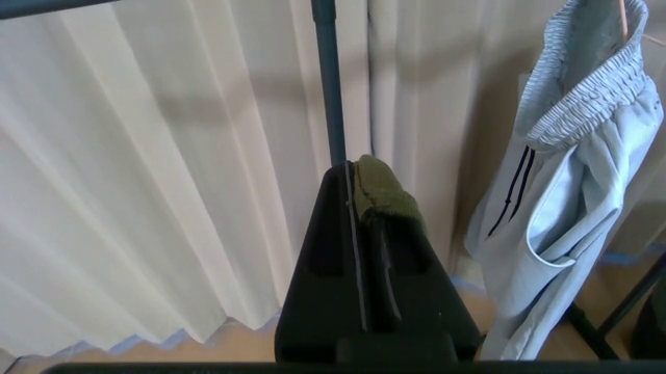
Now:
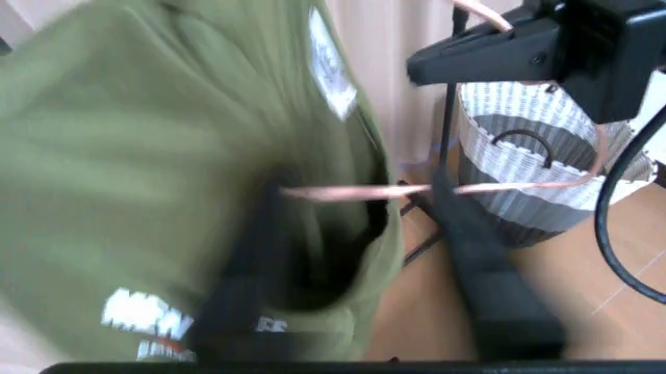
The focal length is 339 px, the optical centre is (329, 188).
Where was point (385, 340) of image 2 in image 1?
out of view
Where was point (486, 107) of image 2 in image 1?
out of view
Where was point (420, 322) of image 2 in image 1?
out of view
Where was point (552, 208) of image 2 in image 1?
out of view
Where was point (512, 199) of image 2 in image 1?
out of view
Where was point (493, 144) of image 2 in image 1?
out of view
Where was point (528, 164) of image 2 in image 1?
out of view
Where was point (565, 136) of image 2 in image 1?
out of view
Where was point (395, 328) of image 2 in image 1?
out of view
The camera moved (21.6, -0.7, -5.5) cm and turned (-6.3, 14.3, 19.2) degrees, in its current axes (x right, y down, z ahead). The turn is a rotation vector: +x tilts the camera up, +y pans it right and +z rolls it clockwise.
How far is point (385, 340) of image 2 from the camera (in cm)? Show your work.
Match in image 1: out of view, so can't triangulate
Depth: about 106.1 cm
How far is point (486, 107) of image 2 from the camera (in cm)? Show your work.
Match in image 1: out of view, so can't triangulate
Depth: about 112.1 cm
